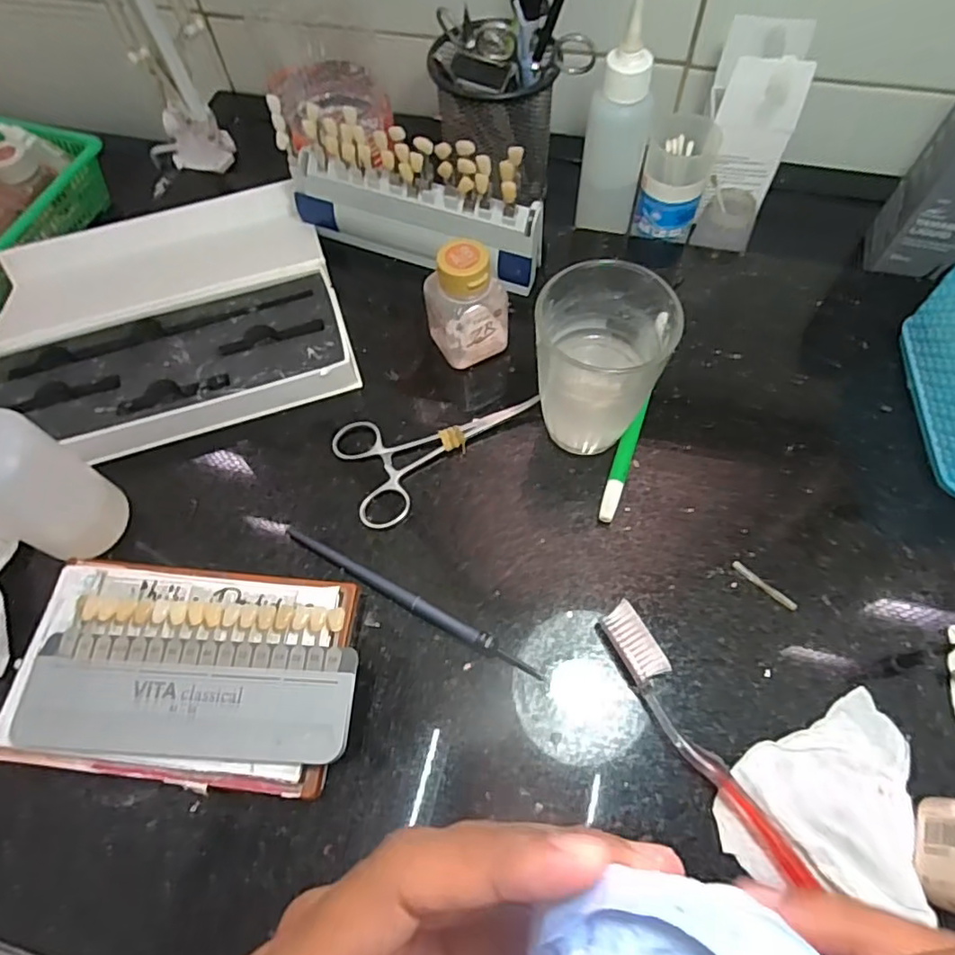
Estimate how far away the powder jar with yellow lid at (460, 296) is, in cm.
35.4
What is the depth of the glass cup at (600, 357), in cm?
31.6
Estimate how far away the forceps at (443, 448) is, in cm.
35.2
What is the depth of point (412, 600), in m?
0.302
